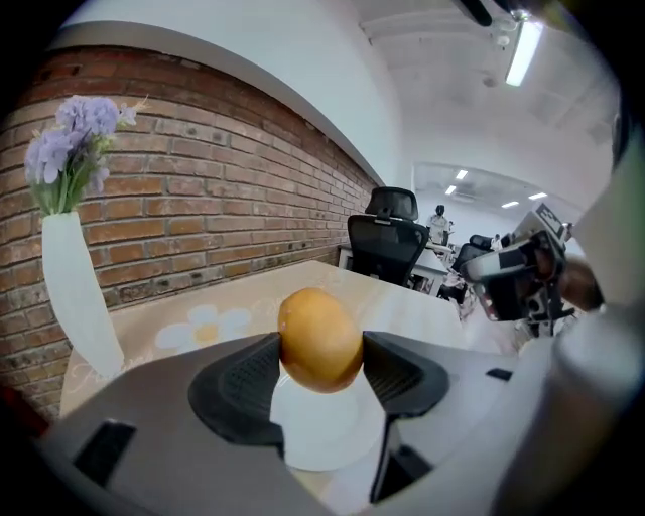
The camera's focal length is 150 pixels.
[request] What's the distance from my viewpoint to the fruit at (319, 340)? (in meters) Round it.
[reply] about 0.08 m
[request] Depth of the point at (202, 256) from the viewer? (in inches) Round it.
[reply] about 17 in
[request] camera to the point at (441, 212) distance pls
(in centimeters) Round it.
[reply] about 271 cm
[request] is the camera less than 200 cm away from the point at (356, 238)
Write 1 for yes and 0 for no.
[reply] 1
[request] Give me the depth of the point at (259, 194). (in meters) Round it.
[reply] about 0.57 m
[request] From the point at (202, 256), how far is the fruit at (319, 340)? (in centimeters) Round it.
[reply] about 54 cm
